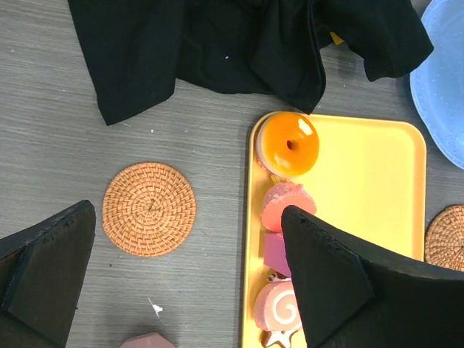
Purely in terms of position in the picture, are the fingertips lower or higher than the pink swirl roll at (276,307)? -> higher
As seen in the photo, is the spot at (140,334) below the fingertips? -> yes
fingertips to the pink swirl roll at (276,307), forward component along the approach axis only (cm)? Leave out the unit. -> 1.8
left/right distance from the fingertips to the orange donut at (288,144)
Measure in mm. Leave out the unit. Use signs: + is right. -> +105
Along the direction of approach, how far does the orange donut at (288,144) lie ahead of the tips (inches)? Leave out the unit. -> 6.2
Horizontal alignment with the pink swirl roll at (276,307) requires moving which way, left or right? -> right
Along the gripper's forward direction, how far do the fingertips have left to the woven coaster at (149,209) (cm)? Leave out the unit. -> 10.2
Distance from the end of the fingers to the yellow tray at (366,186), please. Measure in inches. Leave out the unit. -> 12.1
